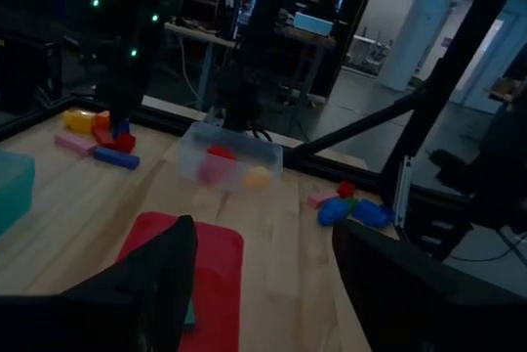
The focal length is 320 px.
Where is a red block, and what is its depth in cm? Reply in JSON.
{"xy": [347, 187], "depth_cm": 65.9}
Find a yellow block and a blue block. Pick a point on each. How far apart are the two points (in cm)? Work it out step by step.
Yellow block: at (76, 117), depth ≈ 61.4 cm
Blue block: at (126, 160), depth ≈ 55.4 cm
Gap across the image ≈ 14.8 cm
Depth gap = 61.4 - 55.4 = 6.0 cm
Total distance = √(gap across the image² + depth gap²) = √(14.8² + 6.0²) = 16.0 cm
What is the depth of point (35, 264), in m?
0.353
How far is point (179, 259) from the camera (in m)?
0.081
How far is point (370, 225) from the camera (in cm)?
59.1
